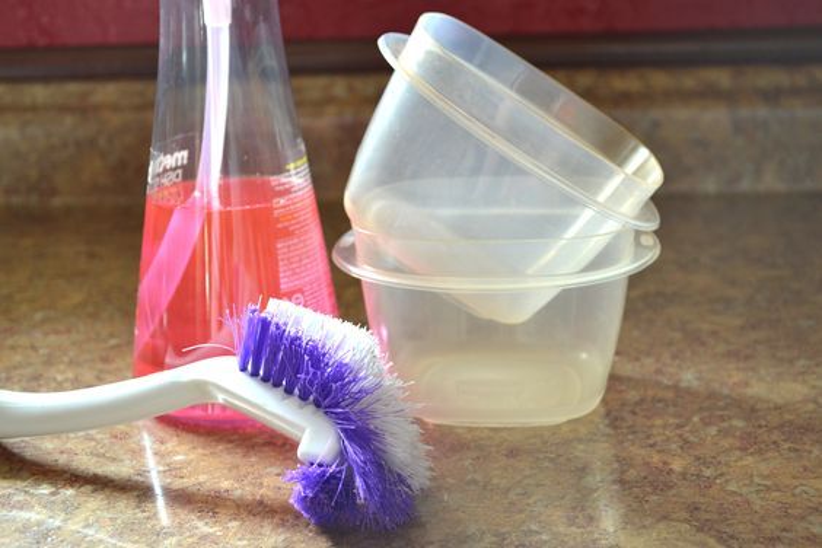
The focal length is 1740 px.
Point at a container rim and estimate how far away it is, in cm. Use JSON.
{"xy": [491, 283], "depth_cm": 61.6}
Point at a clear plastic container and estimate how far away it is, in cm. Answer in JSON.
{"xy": [499, 350], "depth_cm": 64.3}
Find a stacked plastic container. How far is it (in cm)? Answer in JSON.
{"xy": [494, 229], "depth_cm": 61.0}
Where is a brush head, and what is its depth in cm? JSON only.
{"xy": [351, 410], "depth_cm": 57.4}
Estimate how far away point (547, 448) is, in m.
0.626
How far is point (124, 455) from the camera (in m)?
0.626
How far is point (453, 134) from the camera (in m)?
0.608
